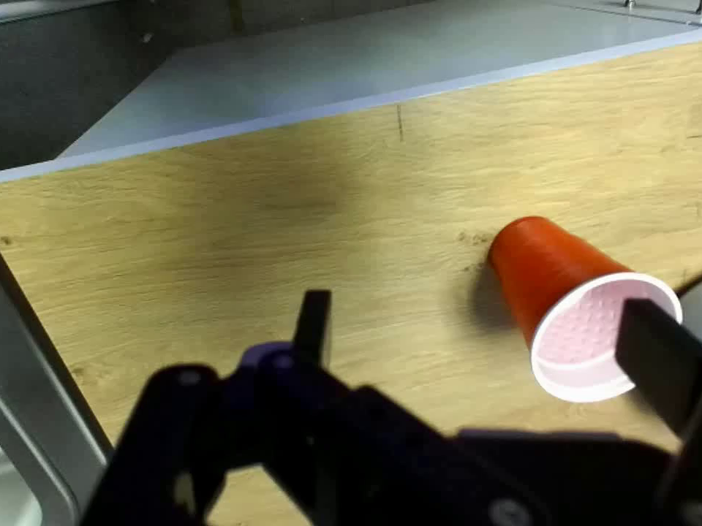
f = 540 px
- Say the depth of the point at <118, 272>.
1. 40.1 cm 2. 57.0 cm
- 1.
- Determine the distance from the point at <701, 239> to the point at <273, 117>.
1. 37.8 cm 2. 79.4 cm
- 1.
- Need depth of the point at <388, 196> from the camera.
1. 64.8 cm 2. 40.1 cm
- 2.
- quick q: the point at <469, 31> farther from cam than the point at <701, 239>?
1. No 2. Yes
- 2.
